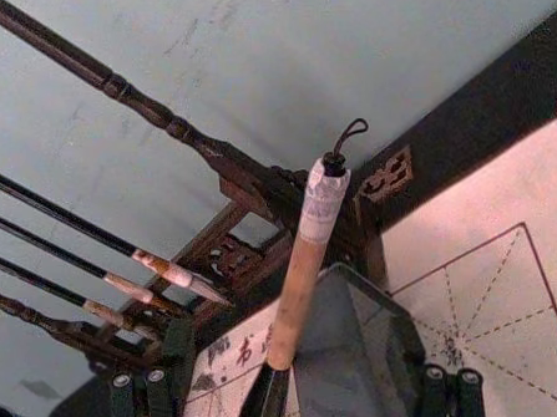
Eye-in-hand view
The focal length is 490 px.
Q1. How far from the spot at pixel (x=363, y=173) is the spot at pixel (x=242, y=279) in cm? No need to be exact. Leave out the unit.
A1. 14

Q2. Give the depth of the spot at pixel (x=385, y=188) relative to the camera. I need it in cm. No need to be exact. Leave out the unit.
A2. 37

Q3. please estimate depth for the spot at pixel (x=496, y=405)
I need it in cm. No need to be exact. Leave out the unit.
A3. 22

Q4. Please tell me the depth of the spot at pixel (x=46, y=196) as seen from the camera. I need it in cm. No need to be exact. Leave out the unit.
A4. 50

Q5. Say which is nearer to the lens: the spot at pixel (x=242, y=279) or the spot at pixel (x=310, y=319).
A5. spot at pixel (x=310, y=319)

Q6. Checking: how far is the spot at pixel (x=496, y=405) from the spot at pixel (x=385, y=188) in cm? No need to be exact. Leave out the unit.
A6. 18

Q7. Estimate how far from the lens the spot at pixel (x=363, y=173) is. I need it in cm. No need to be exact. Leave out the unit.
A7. 42

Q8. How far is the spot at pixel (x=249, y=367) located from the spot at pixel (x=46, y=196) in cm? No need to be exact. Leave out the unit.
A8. 27

